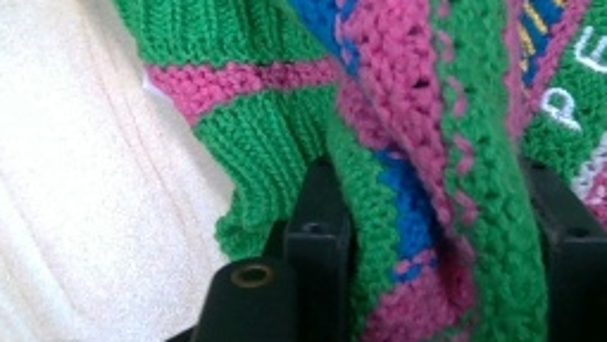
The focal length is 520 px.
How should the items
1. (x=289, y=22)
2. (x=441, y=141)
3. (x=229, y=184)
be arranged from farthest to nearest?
(x=229, y=184), (x=289, y=22), (x=441, y=141)

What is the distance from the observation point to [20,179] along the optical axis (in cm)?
12.4

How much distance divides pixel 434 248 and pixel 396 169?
0.013 m

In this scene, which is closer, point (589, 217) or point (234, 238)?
point (589, 217)

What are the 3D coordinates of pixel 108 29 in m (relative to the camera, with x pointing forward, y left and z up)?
(0.125, 0.044, 0.033)

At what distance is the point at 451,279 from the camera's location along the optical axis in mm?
73

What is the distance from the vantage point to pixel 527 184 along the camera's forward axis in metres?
0.080

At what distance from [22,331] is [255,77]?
0.078 meters

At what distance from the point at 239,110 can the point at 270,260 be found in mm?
31

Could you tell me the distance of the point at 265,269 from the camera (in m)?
0.071

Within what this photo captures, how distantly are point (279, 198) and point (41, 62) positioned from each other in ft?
0.232

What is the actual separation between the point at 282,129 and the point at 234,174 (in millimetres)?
12

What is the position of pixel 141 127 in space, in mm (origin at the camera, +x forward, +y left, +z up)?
(122, 36, 10)

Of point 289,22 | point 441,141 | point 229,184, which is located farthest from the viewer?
point 229,184

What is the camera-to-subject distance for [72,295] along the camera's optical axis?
0.121 meters

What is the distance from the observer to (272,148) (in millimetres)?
92

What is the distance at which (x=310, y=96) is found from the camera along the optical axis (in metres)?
0.093

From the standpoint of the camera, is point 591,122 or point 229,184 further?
point 229,184

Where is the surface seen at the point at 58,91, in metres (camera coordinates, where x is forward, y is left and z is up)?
(0.125, 0.055, 0.018)

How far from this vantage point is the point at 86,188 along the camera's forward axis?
0.401 ft

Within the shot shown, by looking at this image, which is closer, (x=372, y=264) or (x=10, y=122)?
(x=372, y=264)

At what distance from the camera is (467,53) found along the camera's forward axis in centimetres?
7.0

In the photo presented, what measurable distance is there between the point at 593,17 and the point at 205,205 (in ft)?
0.290
